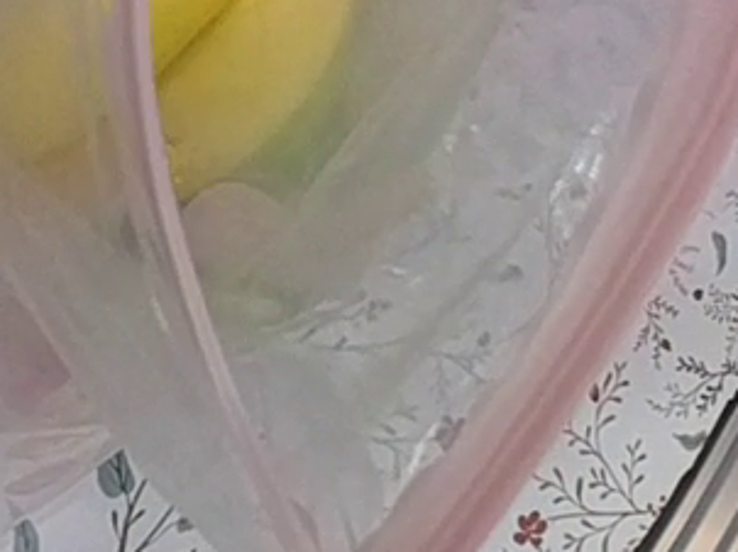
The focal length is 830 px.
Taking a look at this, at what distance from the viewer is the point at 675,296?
17.79 inches

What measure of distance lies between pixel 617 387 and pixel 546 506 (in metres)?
0.077

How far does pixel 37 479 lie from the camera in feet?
0.962

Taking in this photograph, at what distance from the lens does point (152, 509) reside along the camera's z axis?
1.016ft

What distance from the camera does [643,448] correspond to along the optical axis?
0.419 metres

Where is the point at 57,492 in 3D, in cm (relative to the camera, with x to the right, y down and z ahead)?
(-11.8, 8.4, 29.6)

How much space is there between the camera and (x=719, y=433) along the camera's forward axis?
0.447m

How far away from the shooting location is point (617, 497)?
40.5 centimetres

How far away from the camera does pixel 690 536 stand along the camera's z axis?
16.55 inches

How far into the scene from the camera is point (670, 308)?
1.473 ft

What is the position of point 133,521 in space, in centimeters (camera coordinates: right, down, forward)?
(-9.1, 9.6, 30.6)

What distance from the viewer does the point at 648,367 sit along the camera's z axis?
1.420 feet

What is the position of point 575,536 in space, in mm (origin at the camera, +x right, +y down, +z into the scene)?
(101, 129, 389)
